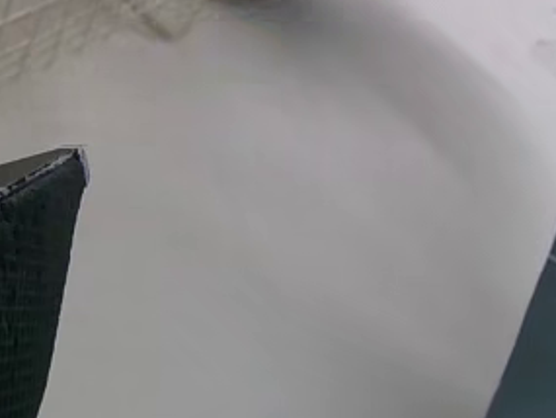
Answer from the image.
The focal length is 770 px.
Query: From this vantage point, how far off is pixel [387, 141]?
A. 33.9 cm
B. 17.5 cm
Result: A.
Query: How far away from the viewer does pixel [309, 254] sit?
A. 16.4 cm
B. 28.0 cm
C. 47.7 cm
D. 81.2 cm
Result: B.
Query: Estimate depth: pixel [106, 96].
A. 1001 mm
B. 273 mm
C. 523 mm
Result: B.
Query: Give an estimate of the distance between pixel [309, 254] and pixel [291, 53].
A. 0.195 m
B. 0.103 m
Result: B.
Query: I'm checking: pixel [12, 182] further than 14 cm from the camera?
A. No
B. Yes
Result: A.
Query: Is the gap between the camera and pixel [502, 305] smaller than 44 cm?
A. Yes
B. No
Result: A.
